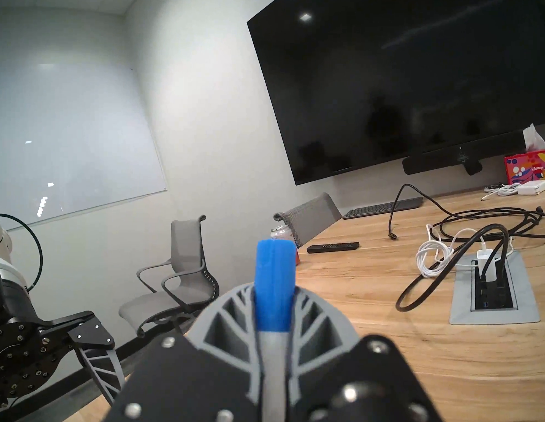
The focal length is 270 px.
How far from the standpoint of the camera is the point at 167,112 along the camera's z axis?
2.107m

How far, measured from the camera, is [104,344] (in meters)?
0.178

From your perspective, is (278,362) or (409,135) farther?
(409,135)

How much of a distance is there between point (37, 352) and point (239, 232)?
1.773 m

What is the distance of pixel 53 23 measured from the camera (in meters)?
1.772

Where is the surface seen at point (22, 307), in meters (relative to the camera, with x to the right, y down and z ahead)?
(-0.194, 0.075, 0.171)

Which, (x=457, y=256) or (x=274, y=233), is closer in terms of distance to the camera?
(x=457, y=256)

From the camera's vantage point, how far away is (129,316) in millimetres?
1358

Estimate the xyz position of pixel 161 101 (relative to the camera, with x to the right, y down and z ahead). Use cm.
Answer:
(-90.7, -90.6, 212.1)

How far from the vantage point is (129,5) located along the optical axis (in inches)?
84.41

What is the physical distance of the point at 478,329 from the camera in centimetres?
30.2

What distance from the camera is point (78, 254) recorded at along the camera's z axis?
5.750 feet

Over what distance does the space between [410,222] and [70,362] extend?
7.455 ft

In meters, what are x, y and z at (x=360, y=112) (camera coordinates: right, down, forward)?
(0.376, -0.424, 1.127)

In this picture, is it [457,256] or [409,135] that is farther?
[409,135]

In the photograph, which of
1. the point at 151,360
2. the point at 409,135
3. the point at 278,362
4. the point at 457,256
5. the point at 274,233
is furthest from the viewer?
the point at 409,135

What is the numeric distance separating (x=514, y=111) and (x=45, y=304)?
266.7 centimetres

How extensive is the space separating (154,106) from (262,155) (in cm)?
122.7

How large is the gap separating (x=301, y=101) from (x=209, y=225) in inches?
49.15

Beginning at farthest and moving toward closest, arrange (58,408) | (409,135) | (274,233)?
(58,408), (409,135), (274,233)

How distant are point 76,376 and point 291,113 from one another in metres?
2.245

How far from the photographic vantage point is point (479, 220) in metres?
0.667

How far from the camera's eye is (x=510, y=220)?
59.5 cm
